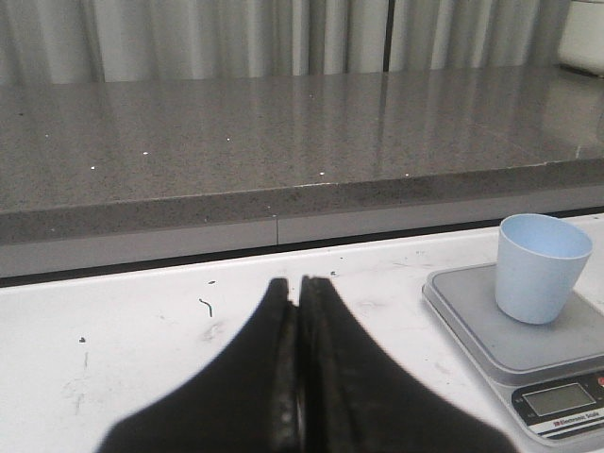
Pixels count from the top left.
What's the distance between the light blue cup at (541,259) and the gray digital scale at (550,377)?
about 100 mm
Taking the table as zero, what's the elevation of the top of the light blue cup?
about 119 mm
